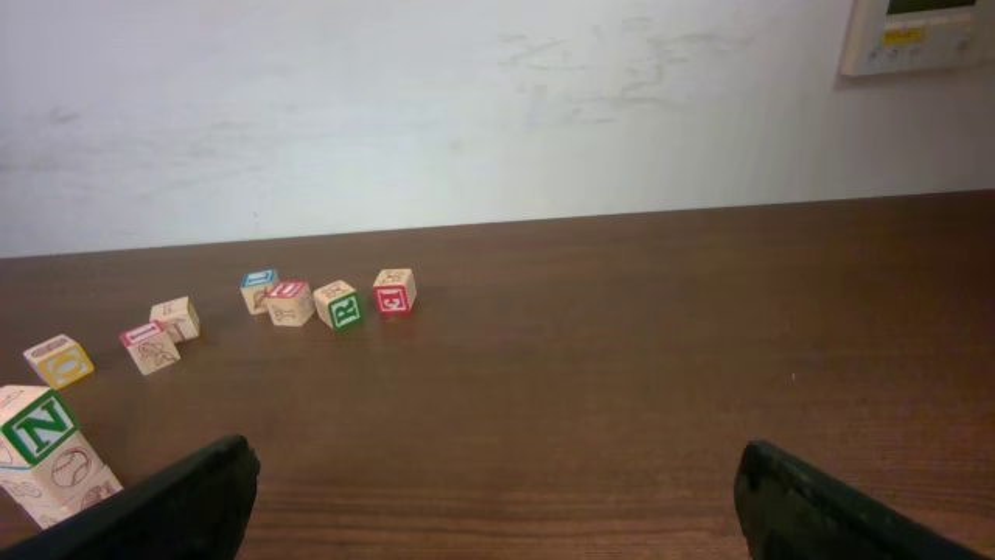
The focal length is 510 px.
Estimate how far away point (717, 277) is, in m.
0.475
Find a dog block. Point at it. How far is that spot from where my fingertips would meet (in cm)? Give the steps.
Where the fingertips would meet: pixel (491, 463), depth ≈ 9.5 cm
Dog block: pixel (395, 290), depth ≈ 45.6 cm
Ahead = object depth - fingertip depth = 45.6 - 9.5 = 36.1 cm
Right of the fingertips ≈ -8.8 cm
Down from the fingertips ≈ -2.4 cm
Straight-line distance = √(ahead² + right² + down²) = √(36.1² + (-8.8)² + (-2.4)²) = 37.2 cm
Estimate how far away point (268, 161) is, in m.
0.607
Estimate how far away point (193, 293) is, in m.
0.543
